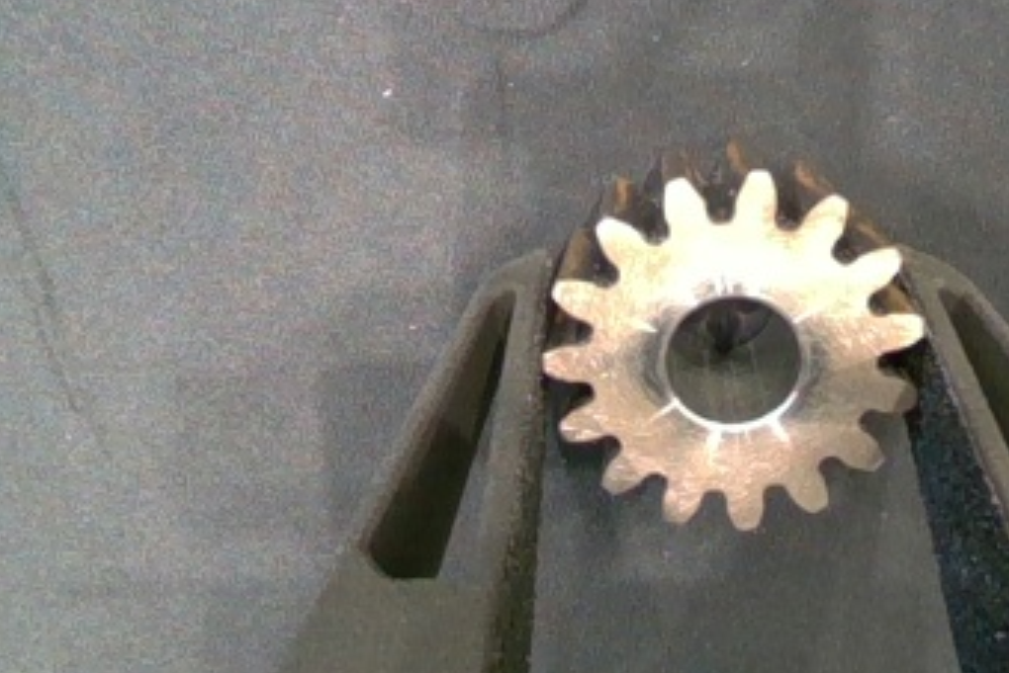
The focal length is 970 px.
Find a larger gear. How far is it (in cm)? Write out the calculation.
Location: (737, 286)
Edge pixels: (714, 489), (756, 169)
Span in the image = sqrt((756 - 714)^2 + (489 - 169)^2) = 323 px
Physical span ≈ 3.6 cm
Depth = focal length * physical span / span in the image = 970 * 3.6 / 323 = 10.8 cm
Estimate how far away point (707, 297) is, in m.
0.10
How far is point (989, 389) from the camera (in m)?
0.10
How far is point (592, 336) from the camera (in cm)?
10.5
